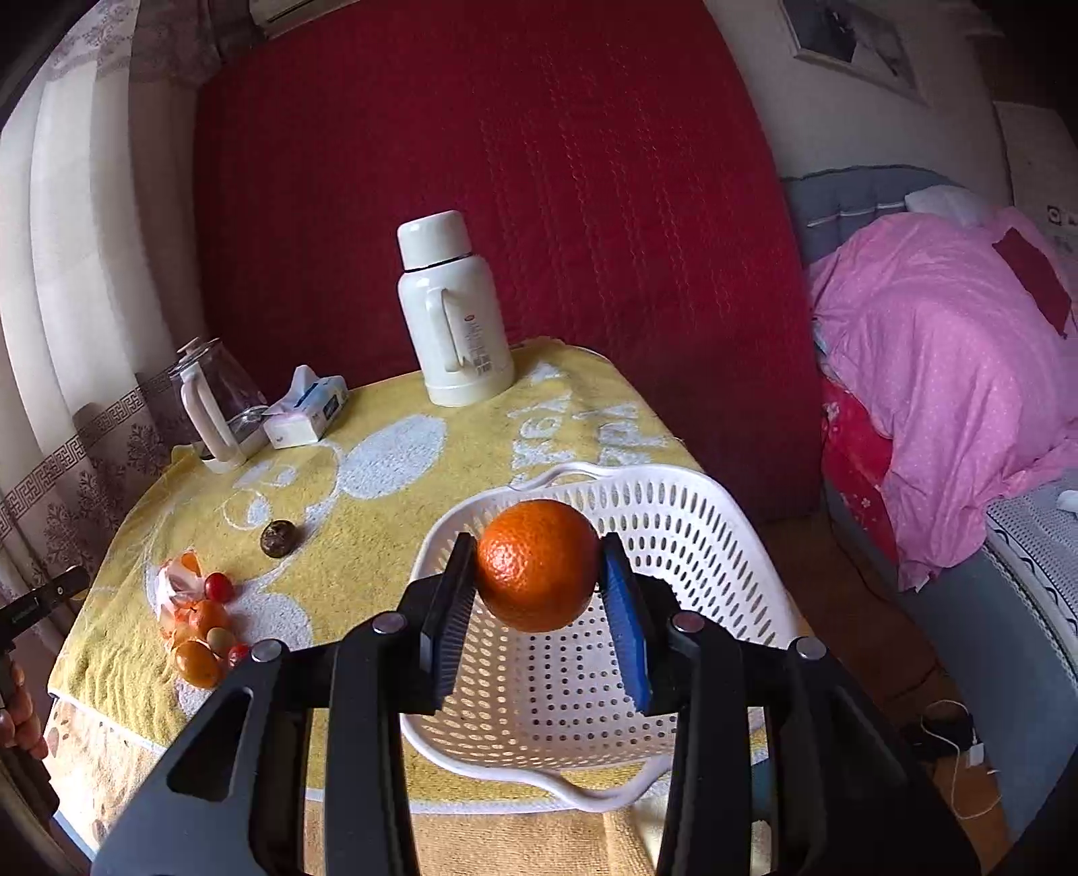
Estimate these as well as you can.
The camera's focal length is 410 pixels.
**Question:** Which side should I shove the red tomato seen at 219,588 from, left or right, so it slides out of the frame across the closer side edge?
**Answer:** right

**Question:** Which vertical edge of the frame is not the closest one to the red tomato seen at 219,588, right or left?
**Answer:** right

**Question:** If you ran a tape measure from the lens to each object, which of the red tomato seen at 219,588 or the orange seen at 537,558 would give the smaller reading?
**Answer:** the orange

